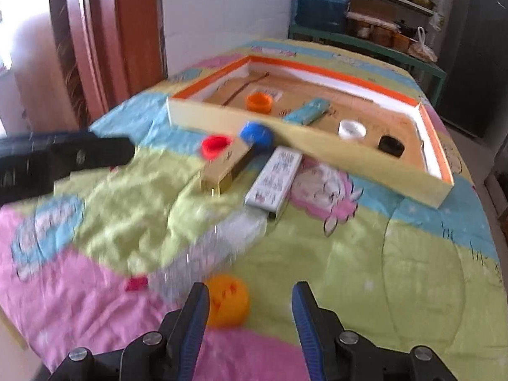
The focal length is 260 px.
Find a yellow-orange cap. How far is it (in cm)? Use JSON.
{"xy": [228, 301], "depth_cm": 12.9}
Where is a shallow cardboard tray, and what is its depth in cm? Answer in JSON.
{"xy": [438, 182], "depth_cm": 18.2}
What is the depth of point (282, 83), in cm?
35.4
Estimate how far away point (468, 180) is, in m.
0.244
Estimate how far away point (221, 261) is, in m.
0.144
